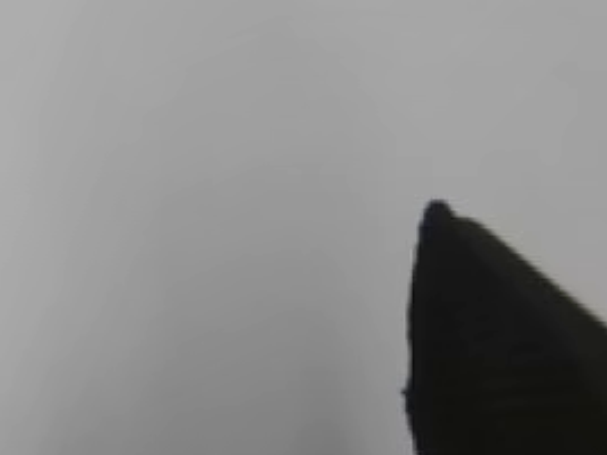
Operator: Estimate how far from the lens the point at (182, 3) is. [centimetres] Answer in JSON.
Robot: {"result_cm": 40.7}
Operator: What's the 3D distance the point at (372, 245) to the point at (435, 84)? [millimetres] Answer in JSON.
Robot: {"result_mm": 70}
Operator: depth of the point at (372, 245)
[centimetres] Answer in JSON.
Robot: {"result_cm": 37.3}
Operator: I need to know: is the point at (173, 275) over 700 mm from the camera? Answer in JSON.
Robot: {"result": false}
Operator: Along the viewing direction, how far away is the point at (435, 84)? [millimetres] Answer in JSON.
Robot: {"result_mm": 406}
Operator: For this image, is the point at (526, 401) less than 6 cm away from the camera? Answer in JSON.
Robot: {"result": false}
